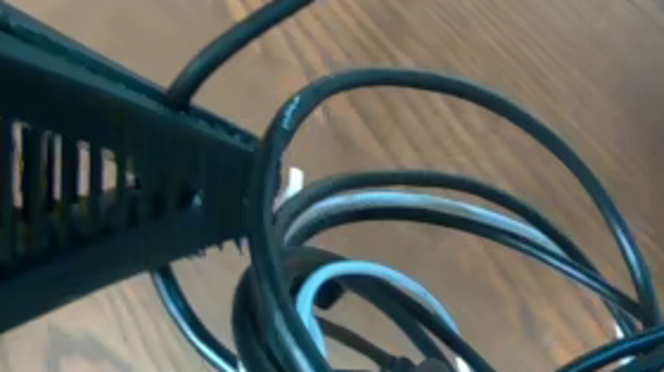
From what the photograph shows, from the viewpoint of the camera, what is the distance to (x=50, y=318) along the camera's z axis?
48.3cm

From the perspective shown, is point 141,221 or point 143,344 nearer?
point 141,221

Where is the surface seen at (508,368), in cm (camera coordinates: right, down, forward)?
(9.6, 9.9, 41.1)

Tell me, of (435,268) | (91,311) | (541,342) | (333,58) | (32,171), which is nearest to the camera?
(32,171)

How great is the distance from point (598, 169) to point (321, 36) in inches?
7.89

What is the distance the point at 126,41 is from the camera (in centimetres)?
55.5

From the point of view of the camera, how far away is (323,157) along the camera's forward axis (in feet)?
1.596

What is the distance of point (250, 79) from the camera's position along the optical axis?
0.520 meters

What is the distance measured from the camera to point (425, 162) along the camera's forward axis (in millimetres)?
470

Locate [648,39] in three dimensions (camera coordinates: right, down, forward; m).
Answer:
(0.193, -0.089, 0.472)

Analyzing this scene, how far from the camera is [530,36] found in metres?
0.489

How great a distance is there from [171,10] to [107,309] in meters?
0.218

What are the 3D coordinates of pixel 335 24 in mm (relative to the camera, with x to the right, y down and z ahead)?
(3, -107, 523)

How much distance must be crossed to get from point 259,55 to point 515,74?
170 mm

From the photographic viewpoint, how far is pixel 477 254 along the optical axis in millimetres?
440

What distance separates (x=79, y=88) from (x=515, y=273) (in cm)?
34.3

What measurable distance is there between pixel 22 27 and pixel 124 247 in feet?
0.150

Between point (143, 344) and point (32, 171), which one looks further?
point (143, 344)

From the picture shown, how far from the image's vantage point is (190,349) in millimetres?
455

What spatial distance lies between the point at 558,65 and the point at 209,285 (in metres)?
0.253

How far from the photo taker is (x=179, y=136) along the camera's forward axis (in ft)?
0.461

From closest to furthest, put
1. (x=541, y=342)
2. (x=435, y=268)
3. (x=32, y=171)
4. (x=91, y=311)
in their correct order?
(x=32, y=171) → (x=541, y=342) → (x=435, y=268) → (x=91, y=311)

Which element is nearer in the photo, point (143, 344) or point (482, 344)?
point (482, 344)
